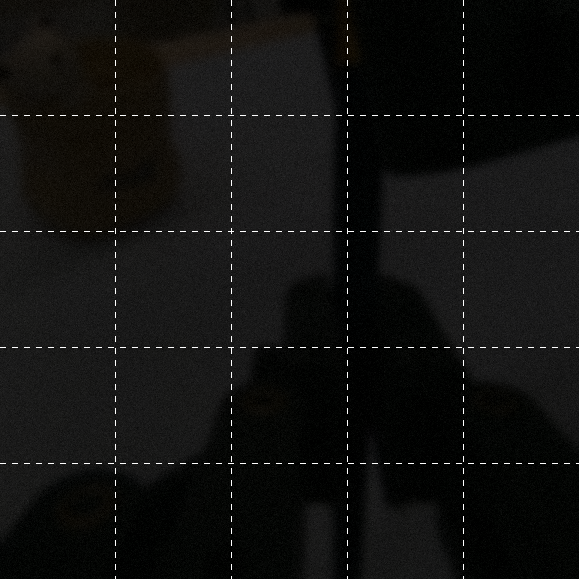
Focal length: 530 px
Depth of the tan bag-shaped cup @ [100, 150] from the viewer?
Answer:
0.246 metres, roughly.
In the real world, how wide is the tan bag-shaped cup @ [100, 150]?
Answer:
roughly 0.074 metres
